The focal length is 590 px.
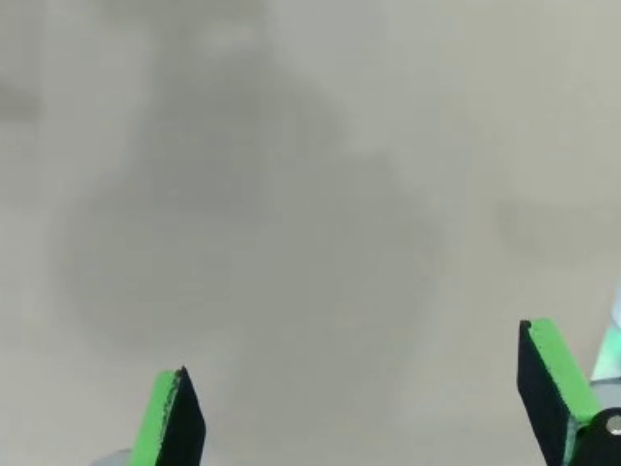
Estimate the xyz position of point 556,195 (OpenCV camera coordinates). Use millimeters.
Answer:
(153, -22, 348)

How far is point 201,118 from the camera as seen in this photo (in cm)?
29.8

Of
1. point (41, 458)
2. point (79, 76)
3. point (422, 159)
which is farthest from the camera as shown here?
point (41, 458)

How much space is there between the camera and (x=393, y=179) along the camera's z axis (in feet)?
1.07

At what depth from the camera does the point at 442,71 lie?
310 mm

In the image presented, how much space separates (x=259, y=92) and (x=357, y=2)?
6.9 centimetres

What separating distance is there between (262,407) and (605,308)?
0.25 meters

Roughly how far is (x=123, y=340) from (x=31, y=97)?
0.15 metres

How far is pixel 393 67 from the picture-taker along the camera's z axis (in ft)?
1.00

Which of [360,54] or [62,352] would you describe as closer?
[360,54]

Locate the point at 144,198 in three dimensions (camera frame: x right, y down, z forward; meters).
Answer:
(-0.088, -0.018, 0.308)

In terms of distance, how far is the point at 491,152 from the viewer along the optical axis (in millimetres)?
331

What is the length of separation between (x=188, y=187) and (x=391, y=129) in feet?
0.37

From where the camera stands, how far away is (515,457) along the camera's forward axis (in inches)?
16.59

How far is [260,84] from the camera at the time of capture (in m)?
0.30

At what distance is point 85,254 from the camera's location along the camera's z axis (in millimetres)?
313

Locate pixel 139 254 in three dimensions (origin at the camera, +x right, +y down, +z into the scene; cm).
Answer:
(-9.4, 1.2, 31.8)

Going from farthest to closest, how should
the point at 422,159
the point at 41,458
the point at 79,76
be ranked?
the point at 41,458, the point at 422,159, the point at 79,76

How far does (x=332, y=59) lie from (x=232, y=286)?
0.449 feet

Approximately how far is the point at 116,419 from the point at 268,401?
9.8 centimetres

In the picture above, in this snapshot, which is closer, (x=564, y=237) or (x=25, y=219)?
(x=25, y=219)

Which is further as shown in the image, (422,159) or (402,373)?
(402,373)

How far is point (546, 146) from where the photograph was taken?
1.100ft
